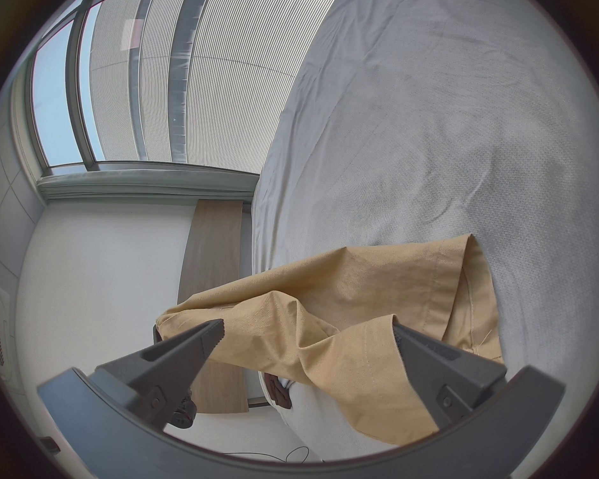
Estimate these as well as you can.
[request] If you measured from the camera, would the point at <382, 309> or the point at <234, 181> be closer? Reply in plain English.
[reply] Of the point at <382, 309> and the point at <234, 181>, nearest the camera position is the point at <382, 309>.
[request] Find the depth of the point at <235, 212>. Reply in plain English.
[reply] Measured from the camera, the point at <235, 212> is 129.4 centimeters away.
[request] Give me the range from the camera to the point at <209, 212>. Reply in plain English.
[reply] The z-distance from the camera to the point at <209, 212> is 123.0 centimeters.
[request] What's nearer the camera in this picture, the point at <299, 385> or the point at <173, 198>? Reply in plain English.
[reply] Checking the point at <299, 385> against the point at <173, 198>, the one with less depth is the point at <299, 385>.
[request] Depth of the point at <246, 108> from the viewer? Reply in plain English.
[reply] The estimated depth of the point at <246, 108> from the camera is 85.3 centimeters.
